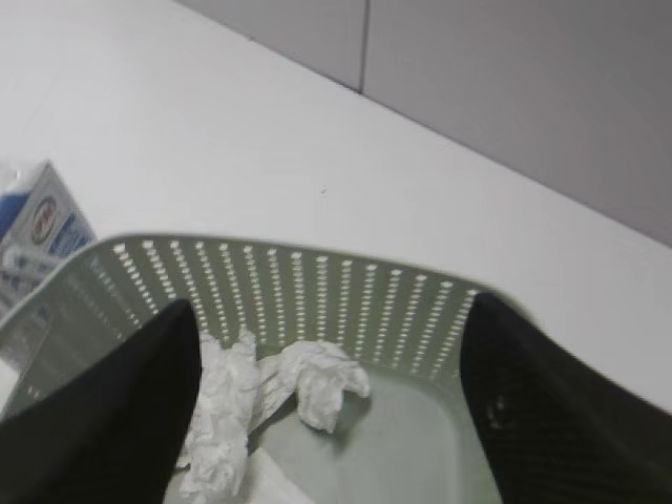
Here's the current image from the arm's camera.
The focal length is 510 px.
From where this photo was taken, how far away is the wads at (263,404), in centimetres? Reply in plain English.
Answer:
It's roughly 26.0 centimeters from the lens.
